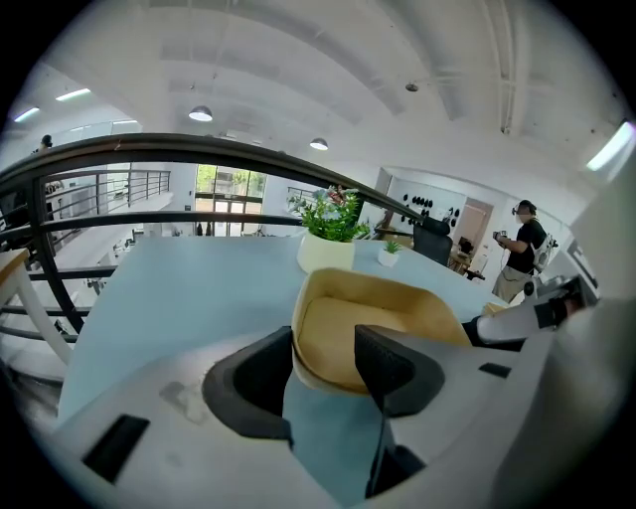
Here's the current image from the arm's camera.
Is the distance from the camera to the point at (260, 203) greater than the distance to the point at (438, 211)? Return a boolean.
true
Give me the depth of the point at (275, 244). Measure in metres. Roughly is fine.
0.4 metres
Which is closer to where the photo was taken from, the point at (442, 292) or the point at (452, 220)?
the point at (442, 292)
So how far away from us is the point at (394, 165) in this picture, in metres? Roughly is fine.
3.3 metres
Let me check the distance from the point at (442, 292) to the point at (260, 203). Measure in metres. Roughly is fine.
7.2 metres
Estimate the distance that separates the point at (394, 165) and the point at (452, 220). Measure in metres. Roughly is fine.
2.5 metres
